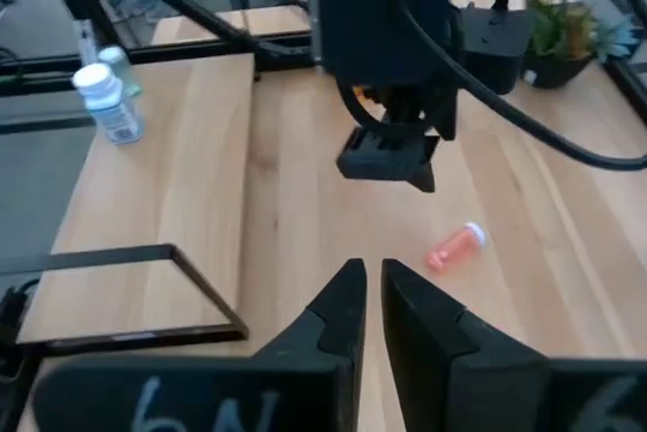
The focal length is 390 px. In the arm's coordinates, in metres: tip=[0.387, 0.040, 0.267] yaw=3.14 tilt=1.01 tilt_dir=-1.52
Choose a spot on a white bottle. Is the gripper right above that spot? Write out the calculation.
White bottle: at (110, 107)
Where the gripper would land: (373, 428)
Offset right in the image ≈ -0.280 m
Offset up in the image ≈ 0.308 m
Image right, in the arm's axes = (cos(yaw), sin(yaw)) = (cos(3.14), sin(3.14)) = (-1.000, 0.002)
Image up, in the arm's axes = (-sin(yaw), cos(yaw)) = (-0.002, -1.000)
Move = offset right · image right + offset up · image up = -0.280 · (-1.000, 0.002) + 0.308 · (-0.002, -1.000) = (0.279, -0.309) m
New position = tip + move = (0.387, 0.040) + (0.279, -0.309) = (0.666, -0.269) m
Length of the move = √(0.279² + (-0.309)²) = 0.416 m
Lined up (within 0.02 m)? 0.416 ≥ 0.02, so no
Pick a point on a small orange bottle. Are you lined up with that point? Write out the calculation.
Small orange bottle: at (467, 240)
Where the gripper would land: (373, 428)
Offset right in the image ≈ 0.112 m
Offset up in the image ≈ 0.178 m
Image right, in the arm's axes = (cos(yaw), sin(yaw)) = (cos(3.14), sin(3.14)) = (-1.000, 0.002)
Image up, in the arm's axes = (-sin(yaw), cos(yaw)) = (-0.002, -1.000)
Move = offset right · image right + offset up · image up = 0.112 · (-1.000, 0.002) + 0.178 · (-0.002, -1.000) = (-0.112, -0.178) m
New position = tip + move = (0.387, 0.040) + (-0.112, -0.178) = (0.275, -0.138) m
Length of the move = √((-0.112)² + (-0.178)²) = 0.210 m
Lined up (within 0.02 m)? 0.210 ≥ 0.02, so no
